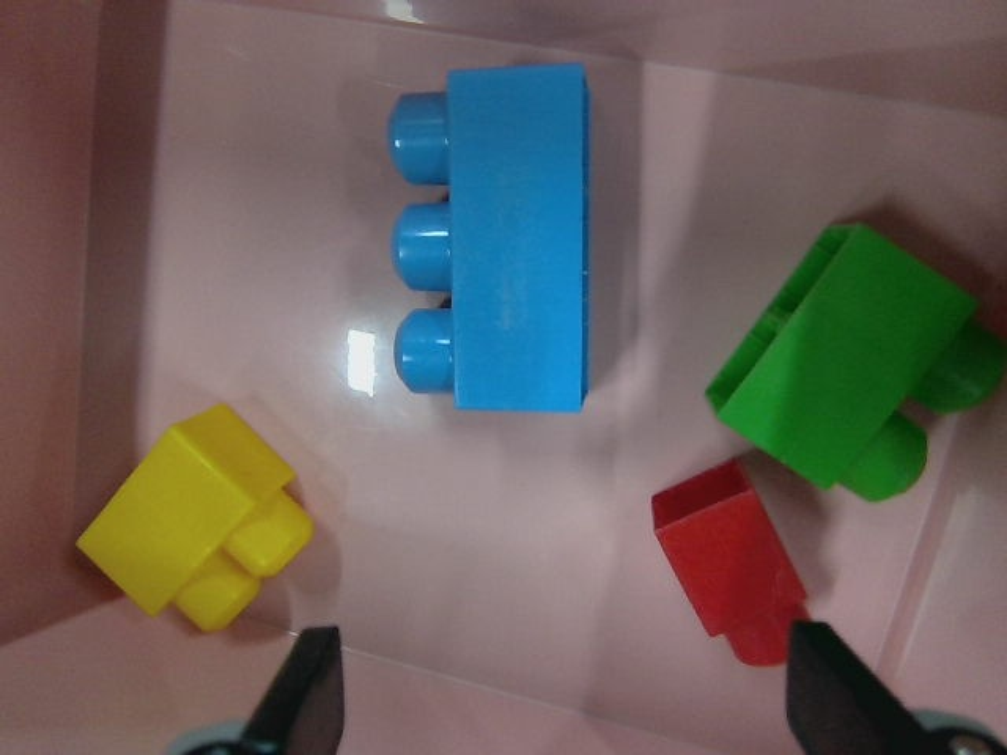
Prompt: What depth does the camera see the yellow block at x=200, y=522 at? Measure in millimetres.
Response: 242 millimetres

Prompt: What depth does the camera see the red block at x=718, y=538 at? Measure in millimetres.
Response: 214 millimetres

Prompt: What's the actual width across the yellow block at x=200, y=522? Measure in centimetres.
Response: 6.9 centimetres

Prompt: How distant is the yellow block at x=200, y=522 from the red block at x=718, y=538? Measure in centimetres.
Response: 16.7 centimetres

